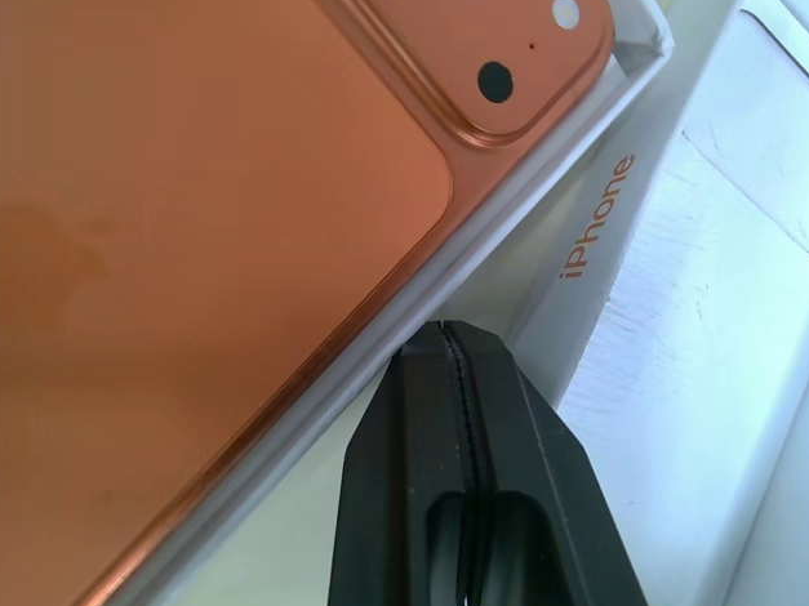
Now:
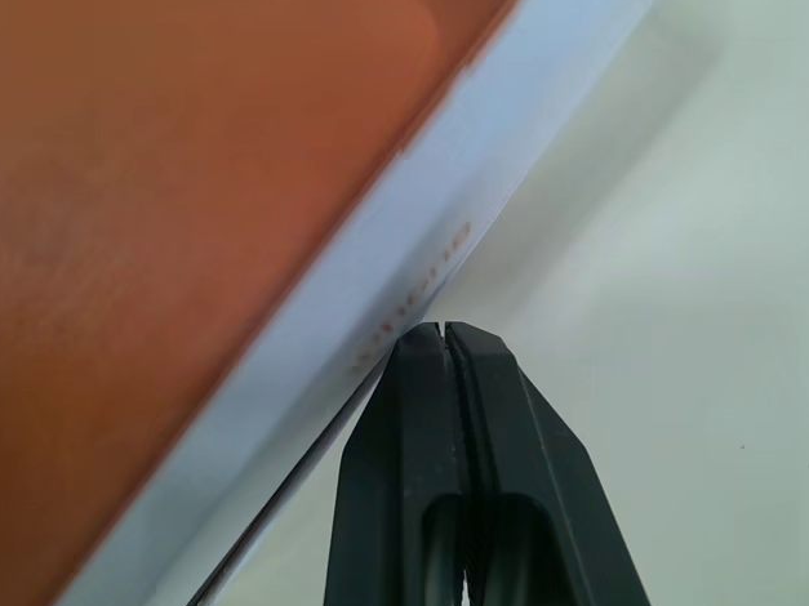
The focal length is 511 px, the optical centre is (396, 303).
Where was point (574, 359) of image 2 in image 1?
hidden
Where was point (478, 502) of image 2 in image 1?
on the gripper
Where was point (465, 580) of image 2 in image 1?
on the gripper
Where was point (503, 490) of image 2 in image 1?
on the gripper
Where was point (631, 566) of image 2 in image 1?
on the gripper
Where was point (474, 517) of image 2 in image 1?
on the gripper
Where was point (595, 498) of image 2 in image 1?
on the gripper
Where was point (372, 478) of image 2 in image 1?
on the gripper
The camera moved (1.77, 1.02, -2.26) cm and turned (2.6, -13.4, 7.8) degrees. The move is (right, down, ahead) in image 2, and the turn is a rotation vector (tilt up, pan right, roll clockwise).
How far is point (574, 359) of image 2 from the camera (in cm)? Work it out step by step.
In image 1: hidden, so can't triangulate
Depth ≈ 12.7 cm
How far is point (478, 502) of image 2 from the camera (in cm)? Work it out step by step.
In image 1: it moves with the camera, so can't triangulate
Depth ≈ 6.0 cm
